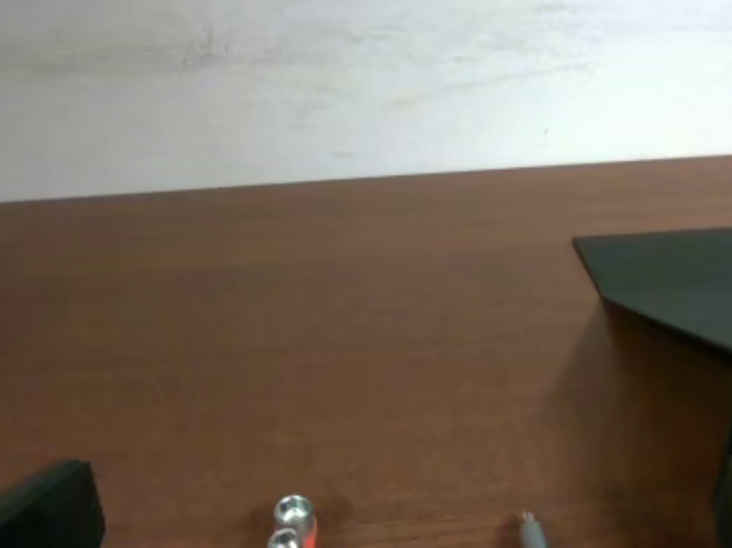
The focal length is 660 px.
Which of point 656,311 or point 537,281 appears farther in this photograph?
point 537,281

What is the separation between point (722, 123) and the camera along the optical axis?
595mm

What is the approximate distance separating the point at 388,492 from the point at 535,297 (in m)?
0.184

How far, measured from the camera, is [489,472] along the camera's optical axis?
31.3 centimetres

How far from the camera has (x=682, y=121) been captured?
1.952 feet

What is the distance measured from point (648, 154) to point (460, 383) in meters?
0.374

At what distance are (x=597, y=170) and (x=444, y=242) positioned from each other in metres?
0.198

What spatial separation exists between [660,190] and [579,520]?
14.37 inches

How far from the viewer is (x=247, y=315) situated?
448mm

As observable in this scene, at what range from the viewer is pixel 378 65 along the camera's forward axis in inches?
22.74

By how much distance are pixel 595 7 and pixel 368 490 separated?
0.453m

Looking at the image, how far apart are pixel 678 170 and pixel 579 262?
20.4 cm

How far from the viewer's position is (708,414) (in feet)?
1.082

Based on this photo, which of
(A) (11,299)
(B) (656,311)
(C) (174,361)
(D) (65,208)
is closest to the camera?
(B) (656,311)

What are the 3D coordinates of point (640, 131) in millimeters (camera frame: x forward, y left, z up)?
(602, -262, 136)

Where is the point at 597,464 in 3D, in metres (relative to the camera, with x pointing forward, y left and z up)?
(0.311, -0.113, -0.092)

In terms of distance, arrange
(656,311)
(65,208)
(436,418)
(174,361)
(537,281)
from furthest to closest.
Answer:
(65,208)
(537,281)
(174,361)
(656,311)
(436,418)

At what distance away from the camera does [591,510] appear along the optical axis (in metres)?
0.289

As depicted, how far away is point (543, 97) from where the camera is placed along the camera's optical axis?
0.588 m

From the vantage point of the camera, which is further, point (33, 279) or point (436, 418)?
point (33, 279)

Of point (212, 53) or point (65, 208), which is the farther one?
point (65, 208)

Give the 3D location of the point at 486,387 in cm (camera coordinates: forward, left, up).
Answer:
(36.5, -6.8, -6.4)

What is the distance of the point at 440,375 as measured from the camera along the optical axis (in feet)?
1.237
